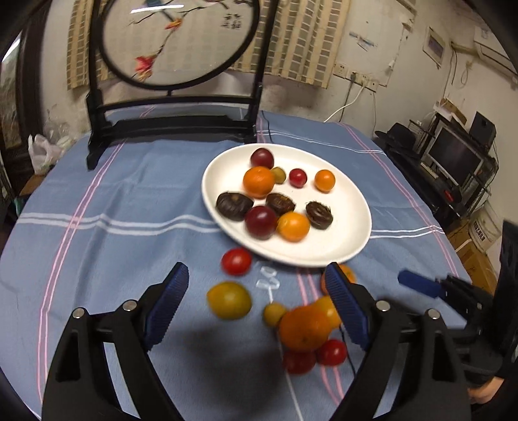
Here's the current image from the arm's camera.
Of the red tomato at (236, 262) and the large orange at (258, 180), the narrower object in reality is the red tomato.
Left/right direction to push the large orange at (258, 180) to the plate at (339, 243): right.
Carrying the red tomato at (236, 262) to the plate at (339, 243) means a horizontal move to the right in the frame.
